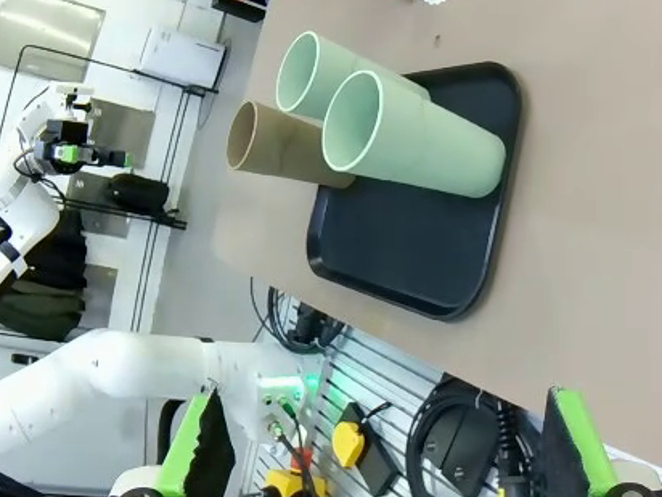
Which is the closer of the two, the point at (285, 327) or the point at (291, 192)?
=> The point at (291, 192)
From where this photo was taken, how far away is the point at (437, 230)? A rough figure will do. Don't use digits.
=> Sixty centimetres
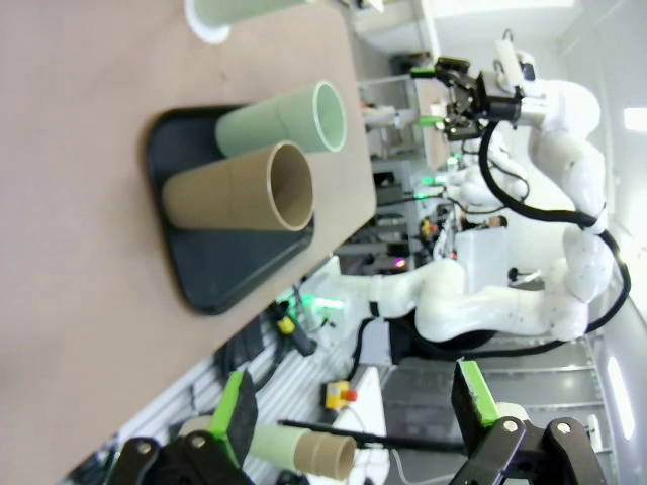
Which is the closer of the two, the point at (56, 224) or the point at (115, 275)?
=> The point at (56, 224)
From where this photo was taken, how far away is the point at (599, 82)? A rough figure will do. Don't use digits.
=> Three hundred sixteen centimetres
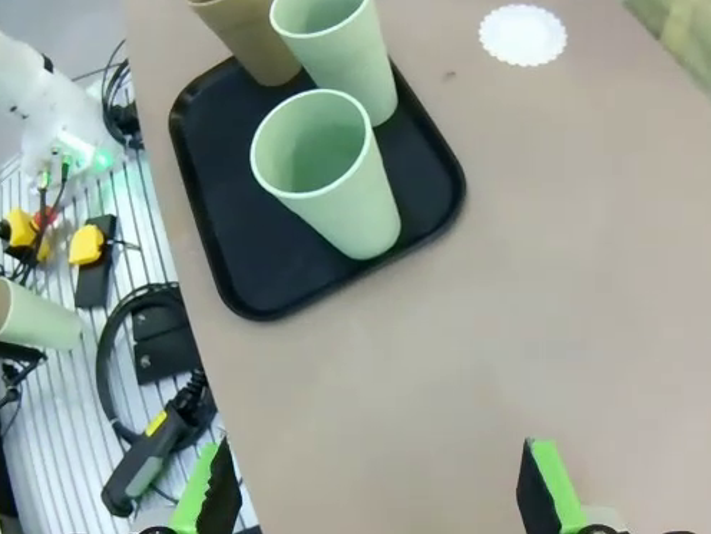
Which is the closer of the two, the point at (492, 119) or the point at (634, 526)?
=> The point at (634, 526)
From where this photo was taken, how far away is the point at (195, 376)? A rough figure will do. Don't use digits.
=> Sixty-four centimetres
